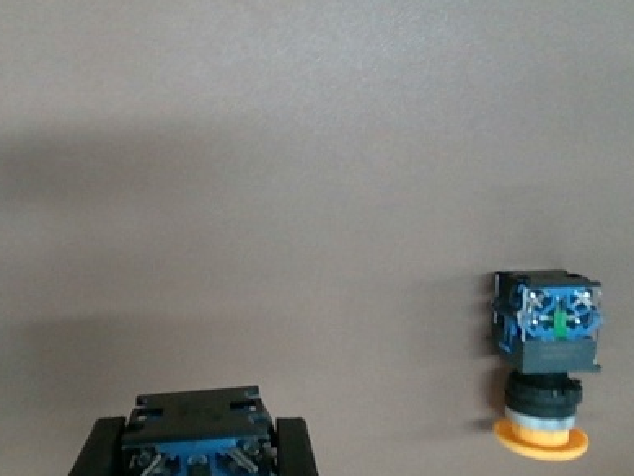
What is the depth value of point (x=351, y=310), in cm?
Roughly 28.6 centimeters from the viewpoint.
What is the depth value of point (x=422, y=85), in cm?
Roughly 27.0 centimeters from the viewpoint.
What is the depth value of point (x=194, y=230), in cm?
Roughly 26.6 centimeters from the viewpoint.
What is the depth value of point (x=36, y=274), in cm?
Roughly 25.8 centimeters from the viewpoint.
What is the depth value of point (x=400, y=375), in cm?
Roughly 29.6 centimeters from the viewpoint.
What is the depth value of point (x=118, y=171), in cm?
Roughly 25.5 centimeters from the viewpoint.
